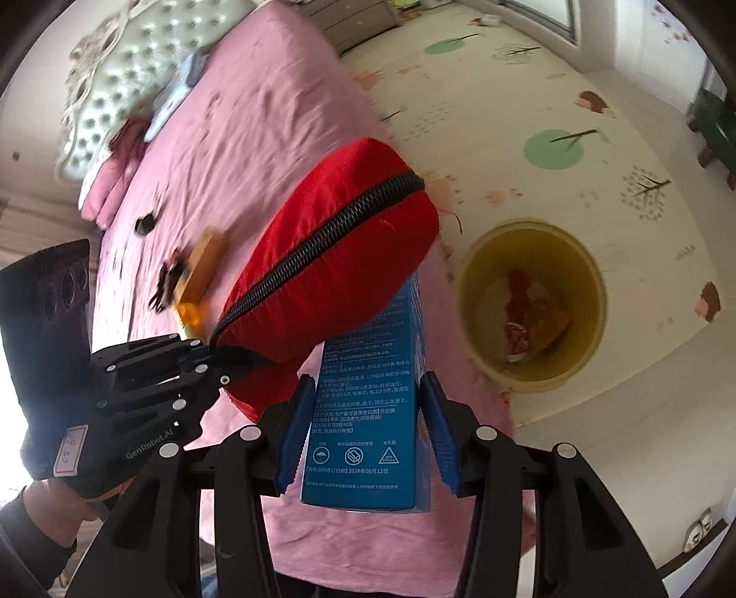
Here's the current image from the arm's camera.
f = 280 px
Q1. Tell me the distance from the viewpoint to the yellow bin located at 553,258. [inches] Reply in plain English.
A1. Maybe 18.4 inches.

Q2. is the red pouch located at 359,225 over 4 inches wide
A2. No.

